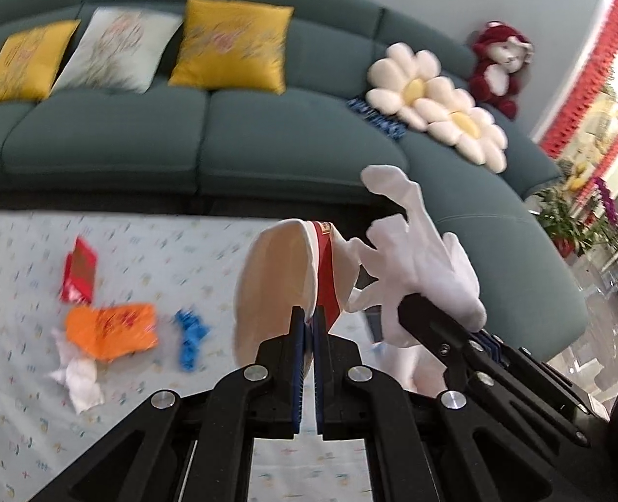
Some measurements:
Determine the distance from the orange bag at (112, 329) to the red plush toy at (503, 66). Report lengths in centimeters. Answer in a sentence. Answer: Taking depth into account, the orange bag at (112, 329) and the red plush toy at (503, 66) are 212.6 centimeters apart.
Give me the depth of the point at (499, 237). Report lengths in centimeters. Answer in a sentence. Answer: The camera is separated from the point at (499, 237) by 82.9 centimeters.
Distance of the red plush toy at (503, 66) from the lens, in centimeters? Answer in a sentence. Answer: The estimated depth of the red plush toy at (503, 66) from the camera is 129.2 centimeters.
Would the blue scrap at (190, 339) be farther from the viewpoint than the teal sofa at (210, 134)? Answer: Nope
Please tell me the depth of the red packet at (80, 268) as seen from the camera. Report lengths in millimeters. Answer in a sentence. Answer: The z-distance from the camera to the red packet at (80, 268) is 339 millimeters.
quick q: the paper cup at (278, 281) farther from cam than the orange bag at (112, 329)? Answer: Nope
